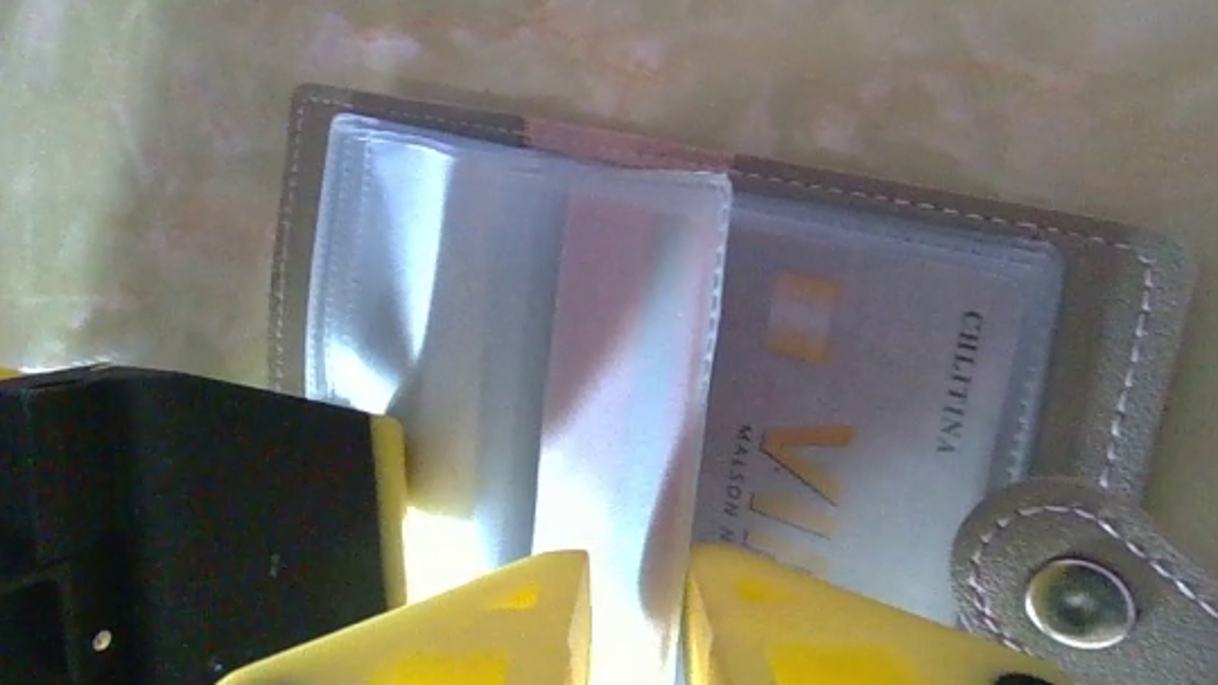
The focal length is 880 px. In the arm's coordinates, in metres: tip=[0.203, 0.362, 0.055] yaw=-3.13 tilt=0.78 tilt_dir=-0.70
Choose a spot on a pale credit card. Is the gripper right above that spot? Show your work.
Pale credit card: pixel (886, 358)
Spot straight below the gripper: (783, 520)
Gap right in the picture ≈ 0.015 m
Gap up in the picture ≈ 0.023 m
Picture right, in the arm's axes = (cos(yaw), sin(yaw)) = (cos(-3.13), sin(-3.13)) = (-1.000, -0.012)
Picture up, in the arm's axes = (-sin(yaw), cos(yaw)) = (0.012, -1.000)
Move = gap right · picture right + gap up · picture up = 0.015 · (-1.000, -0.012) + 0.023 · (0.012, -1.000) = (-0.015, -0.023) m
Goal = tip + move = (0.203, 0.362) + (-0.015, -0.023) = (0.188, 0.339) m
Distance to move = √((-0.015)² + (-0.023)²) = 0.027 m
Lined up (within 0.02 m)? 0.027 ≥ 0.02, so no
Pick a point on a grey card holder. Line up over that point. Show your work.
Grey card holder: pixel (1112, 313)
Spot straight below the gripper: (783, 520)
Gap right in the picture ≈ 0.040 m
Gap up in the picture ≈ 0.028 m
Picture right, in the arm's axes = (cos(yaw), sin(yaw)) = (cos(-3.13), sin(-3.13)) = (-1.000, -0.012)
Picture up, in the arm's axes = (-sin(yaw), cos(yaw)) = (0.012, -1.000)
Move = gap right · picture right + gap up · picture up = 0.040 · (-1.000, -0.012) + 0.028 · (0.012, -1.000) = (-0.040, -0.028) m
Goal = tip + move = (0.203, 0.362) + (-0.040, -0.028) = (0.163, 0.334) m
Distance to move = √((-0.040)² + (-0.028)²) = 0.049 m
Lined up already (within 0.02 m)? 0.049 ≥ 0.02, so no
